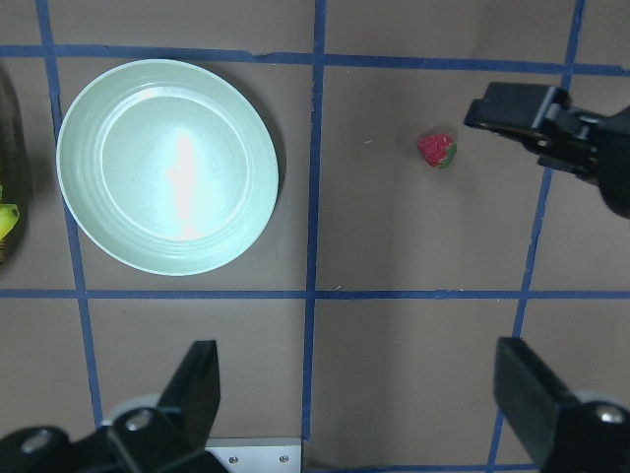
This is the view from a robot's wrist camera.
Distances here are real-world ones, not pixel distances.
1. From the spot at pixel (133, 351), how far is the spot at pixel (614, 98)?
56.2 cm
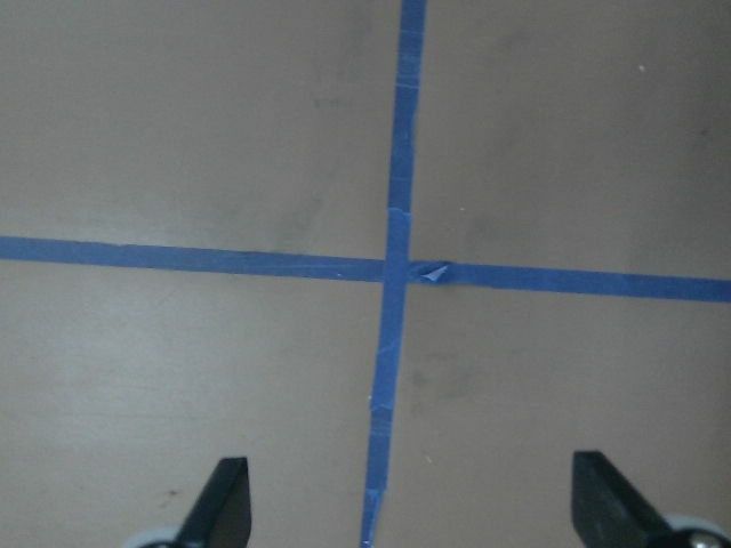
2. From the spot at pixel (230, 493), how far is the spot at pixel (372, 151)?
14.3 cm
